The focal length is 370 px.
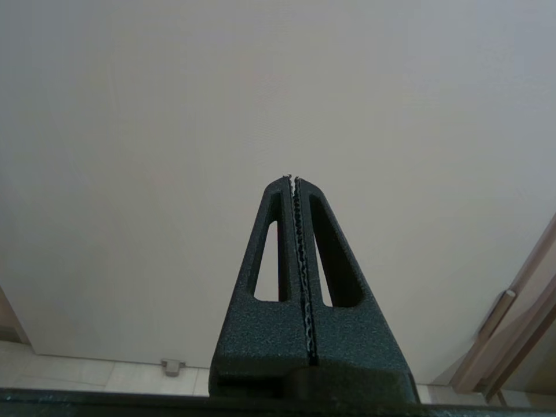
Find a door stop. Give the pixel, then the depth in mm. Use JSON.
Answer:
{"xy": [171, 366], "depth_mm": 802}

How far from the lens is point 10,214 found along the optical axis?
0.593m

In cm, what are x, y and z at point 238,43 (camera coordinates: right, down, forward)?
(-4.6, -19.1, 42.7)

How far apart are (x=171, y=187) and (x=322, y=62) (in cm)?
27.4

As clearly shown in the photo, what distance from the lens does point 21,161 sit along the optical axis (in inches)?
20.98

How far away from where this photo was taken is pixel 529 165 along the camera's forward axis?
495 mm

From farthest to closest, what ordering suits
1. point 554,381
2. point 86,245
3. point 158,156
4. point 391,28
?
point 554,381
point 86,245
point 158,156
point 391,28

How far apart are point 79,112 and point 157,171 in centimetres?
12.8

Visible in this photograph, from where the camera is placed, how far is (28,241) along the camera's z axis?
626mm

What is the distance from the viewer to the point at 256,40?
42.4 centimetres

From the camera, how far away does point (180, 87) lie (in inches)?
18.09

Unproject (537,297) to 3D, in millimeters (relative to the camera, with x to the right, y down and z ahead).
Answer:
(416, 144, 620)

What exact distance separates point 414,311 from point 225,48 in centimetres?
54.2

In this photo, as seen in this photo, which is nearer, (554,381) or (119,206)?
(119,206)

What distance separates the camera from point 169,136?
19.62 inches

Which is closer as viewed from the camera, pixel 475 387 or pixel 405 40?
pixel 405 40

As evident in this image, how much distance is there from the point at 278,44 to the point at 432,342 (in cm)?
61.6

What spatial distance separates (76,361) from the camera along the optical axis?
829 mm
